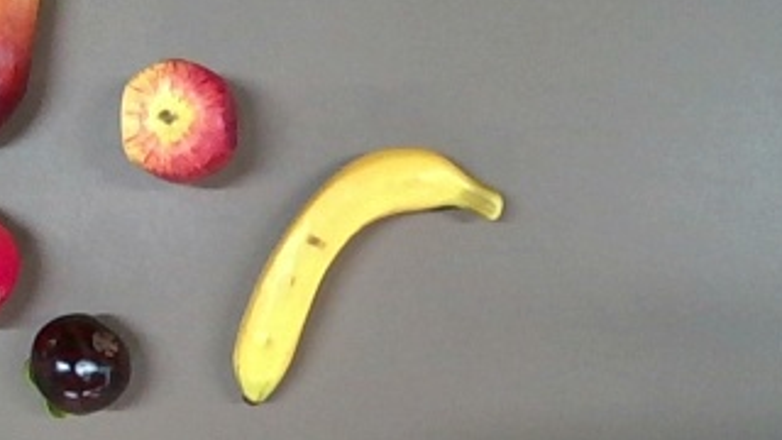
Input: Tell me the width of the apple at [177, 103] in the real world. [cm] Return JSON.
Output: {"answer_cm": 6.4}
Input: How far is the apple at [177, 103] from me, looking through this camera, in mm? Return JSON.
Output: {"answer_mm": 524}
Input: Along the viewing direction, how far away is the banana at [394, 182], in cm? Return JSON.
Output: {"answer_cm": 54.4}
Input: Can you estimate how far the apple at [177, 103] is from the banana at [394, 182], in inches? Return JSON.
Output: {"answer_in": 5.2}
